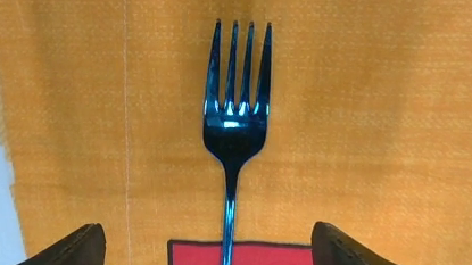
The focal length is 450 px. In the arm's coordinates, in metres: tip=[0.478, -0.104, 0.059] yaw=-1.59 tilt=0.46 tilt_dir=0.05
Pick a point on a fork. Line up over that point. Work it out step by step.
Fork: at (234, 129)
Going straight down, the gripper lands at: (210, 194)
Error right in the picture ≈ 0.009 m
Error up in the picture ≈ 0.027 m
Picture right, in the arm's axes = (cos(yaw), sin(yaw)) = (cos(-1.59), sin(-1.59)) = (-0.019, -1.000)
Picture up, in the arm's axes = (-sin(yaw), cos(yaw)) = (1.000, -0.019)
Move = error right × picture right + error up × picture up = 0.009 × (-0.019, -1.000) + 0.027 × (1.000, -0.019) = (0.027, -0.010) m
Target = tip + move = (0.478, -0.104) + (0.027, -0.010) = (0.505, -0.114) m
Distance to move = √(0.027² + (-0.010)²) = 0.029 m
Lined up already (within 0.02 m)? 0.029 ≥ 0.02, so no
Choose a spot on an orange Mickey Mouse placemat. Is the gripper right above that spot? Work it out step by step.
Orange Mickey Mouse placemat: at (416, 17)
Going straight down, the gripper lands at: (210, 194)
Error right in the picture ≈ 0.068 m
Error up in the picture ≈ 0.066 m
Picture right, in the arm's axes = (cos(yaw), sin(yaw)) = (cos(-1.59), sin(-1.59)) = (-0.019, -1.000)
Picture up, in the arm's axes = (-sin(yaw), cos(yaw)) = (1.000, -0.019)
Move = error right × picture right + error up × picture up = 0.068 × (-0.019, -1.000) + 0.066 × (1.000, -0.019) = (0.065, -0.069) m
Target = tip + move = (0.478, -0.104) + (0.065, -0.069) = (0.543, -0.173) m
Distance to move = √(0.065² + (-0.069)²) = 0.095 m
Lined up (within 0.02 m)? 0.095 ≥ 0.02, so no
